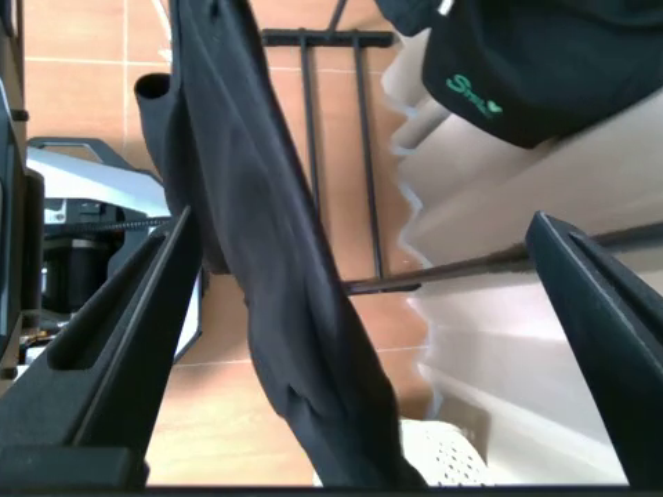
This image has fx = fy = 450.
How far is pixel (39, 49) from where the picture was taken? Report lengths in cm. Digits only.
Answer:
113.2
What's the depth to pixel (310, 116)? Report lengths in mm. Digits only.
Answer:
1261
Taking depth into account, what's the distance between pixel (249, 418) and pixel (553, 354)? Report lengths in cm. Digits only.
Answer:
79.7
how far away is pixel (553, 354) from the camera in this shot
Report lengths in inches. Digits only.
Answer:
29.1
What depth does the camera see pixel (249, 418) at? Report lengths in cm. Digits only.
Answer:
119.3
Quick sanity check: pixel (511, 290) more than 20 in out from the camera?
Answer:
yes
